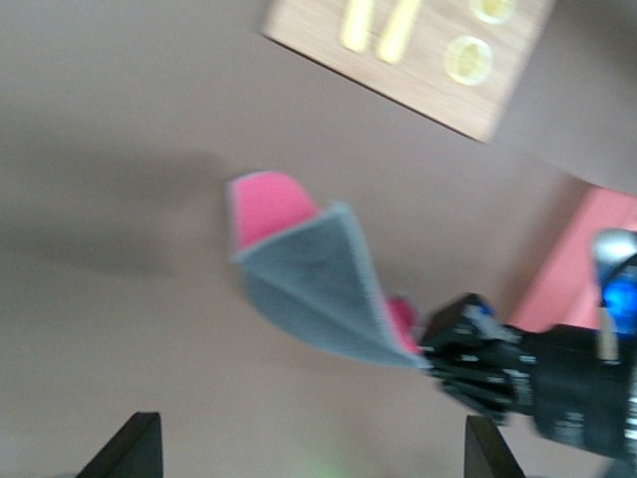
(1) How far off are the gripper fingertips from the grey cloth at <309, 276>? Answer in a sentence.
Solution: The gap from the gripper tips to the grey cloth at <309, 276> is around 11.7in.
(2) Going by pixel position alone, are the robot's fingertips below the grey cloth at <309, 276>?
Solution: Yes.
